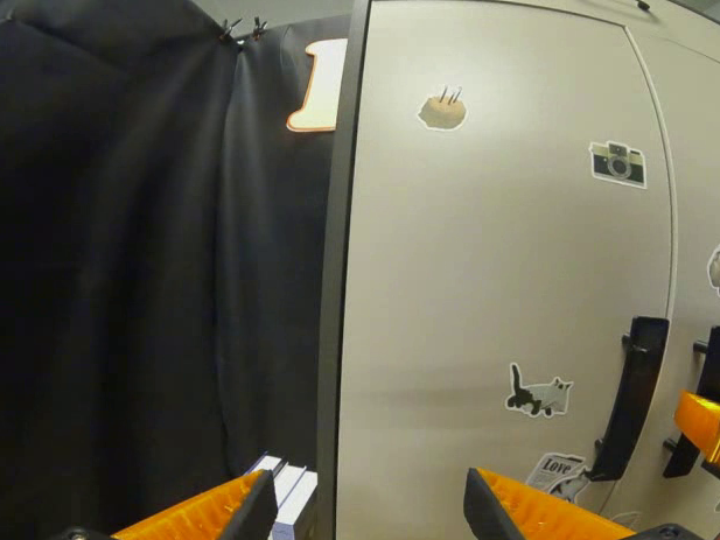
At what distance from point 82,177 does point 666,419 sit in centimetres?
74.6

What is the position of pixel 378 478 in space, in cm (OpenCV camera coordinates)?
(1.4, 18.6, 25.1)

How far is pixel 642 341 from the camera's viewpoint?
18.5cm

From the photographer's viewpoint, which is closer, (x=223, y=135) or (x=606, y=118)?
(x=606, y=118)

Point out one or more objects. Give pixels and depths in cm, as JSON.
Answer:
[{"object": "shoe cabinet", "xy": [510, 296], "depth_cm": 23.6}]

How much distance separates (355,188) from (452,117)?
0.094 metres

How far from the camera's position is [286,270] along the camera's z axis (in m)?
0.712

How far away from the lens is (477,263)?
0.789ft

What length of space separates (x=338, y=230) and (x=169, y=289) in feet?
1.641

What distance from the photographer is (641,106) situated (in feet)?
0.712

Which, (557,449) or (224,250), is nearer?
(557,449)

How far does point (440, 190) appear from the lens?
24.7 centimetres

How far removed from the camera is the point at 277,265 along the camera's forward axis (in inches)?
28.19

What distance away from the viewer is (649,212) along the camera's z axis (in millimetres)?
215

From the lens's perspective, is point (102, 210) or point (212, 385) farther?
point (212, 385)

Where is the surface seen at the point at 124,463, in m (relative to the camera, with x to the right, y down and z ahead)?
(-0.415, 0.361, 0.466)

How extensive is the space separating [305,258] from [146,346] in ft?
1.143

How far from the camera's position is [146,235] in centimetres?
57.0
